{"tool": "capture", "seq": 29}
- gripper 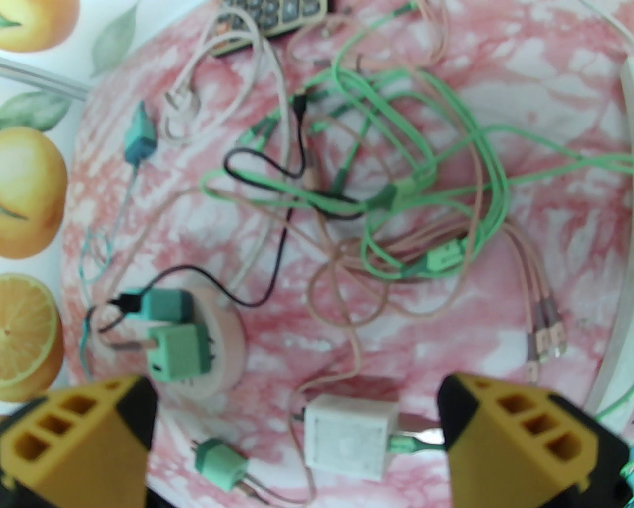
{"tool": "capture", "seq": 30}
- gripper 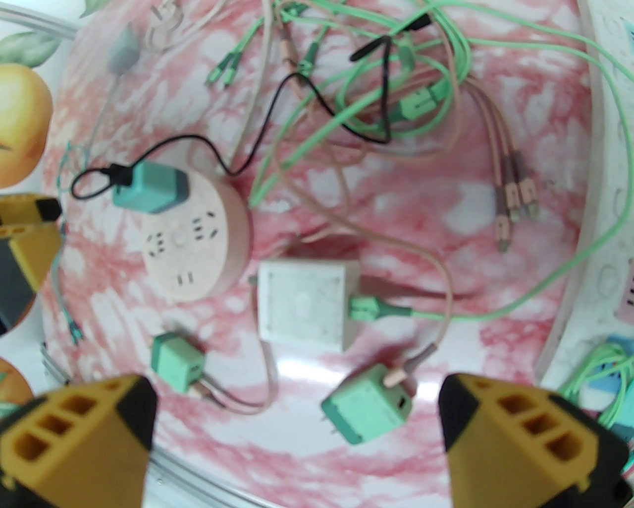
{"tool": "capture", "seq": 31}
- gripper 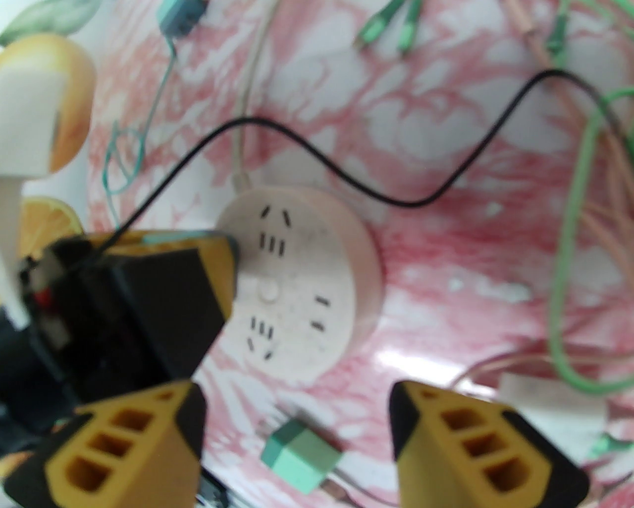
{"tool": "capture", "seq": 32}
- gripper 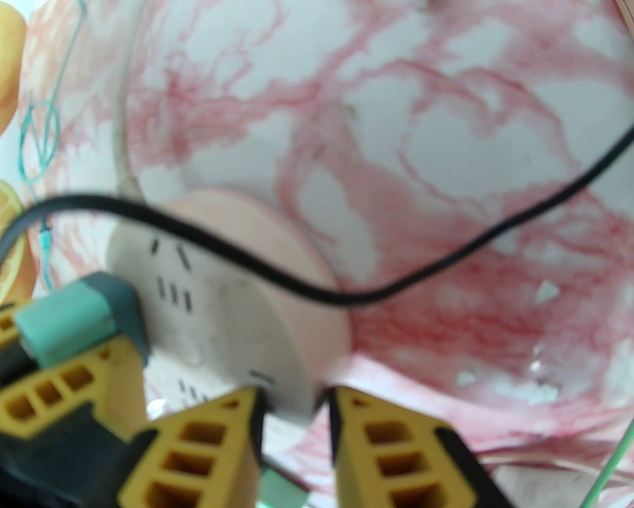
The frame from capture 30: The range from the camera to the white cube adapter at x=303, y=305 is 19 centimeters.
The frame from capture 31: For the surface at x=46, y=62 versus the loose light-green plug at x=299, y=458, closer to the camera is the loose light-green plug at x=299, y=458.
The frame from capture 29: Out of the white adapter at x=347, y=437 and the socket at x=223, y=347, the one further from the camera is the socket.
